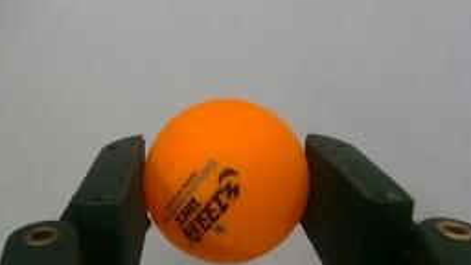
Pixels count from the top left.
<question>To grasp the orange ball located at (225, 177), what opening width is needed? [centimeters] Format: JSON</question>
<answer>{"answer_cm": 3.9}</answer>
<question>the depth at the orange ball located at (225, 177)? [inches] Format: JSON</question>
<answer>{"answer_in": 3.4}</answer>
